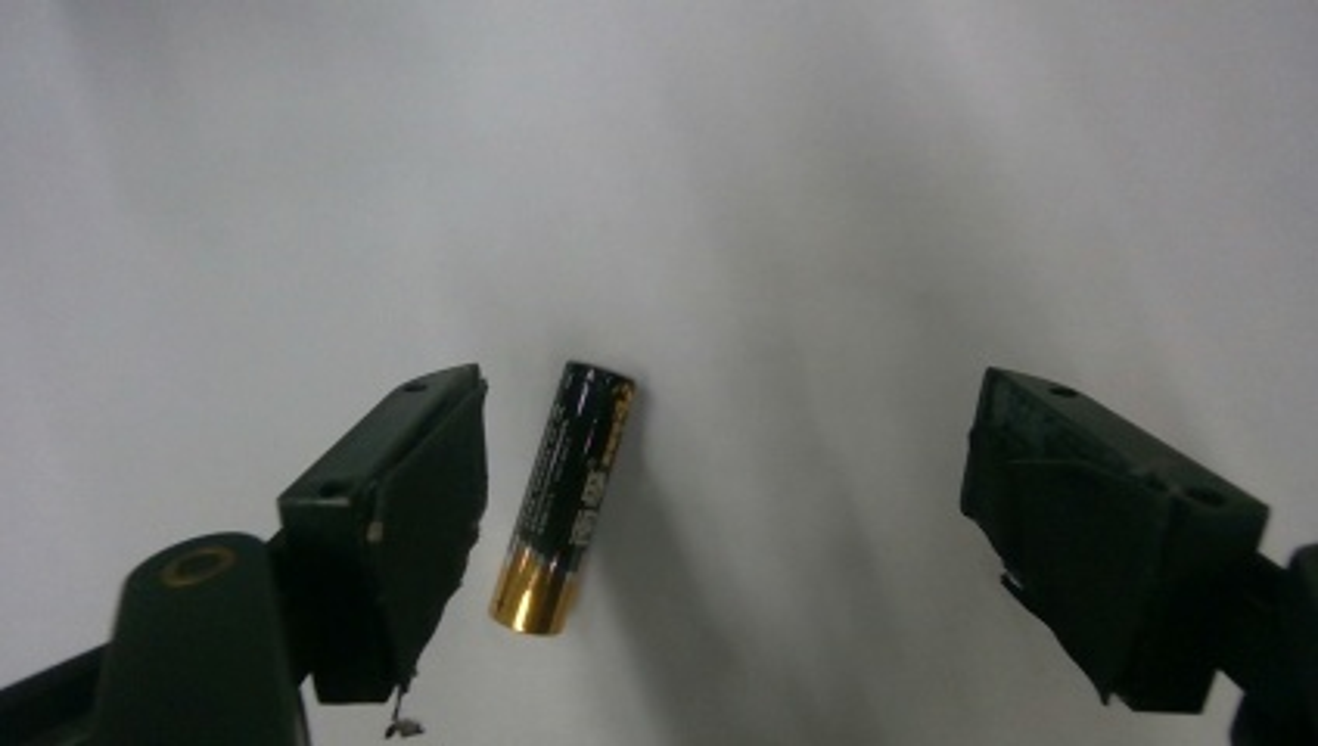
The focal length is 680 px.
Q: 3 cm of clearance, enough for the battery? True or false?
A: True.
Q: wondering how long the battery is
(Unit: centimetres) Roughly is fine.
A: Around 5 cm.
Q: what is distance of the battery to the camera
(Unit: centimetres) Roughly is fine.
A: Around 12 cm.
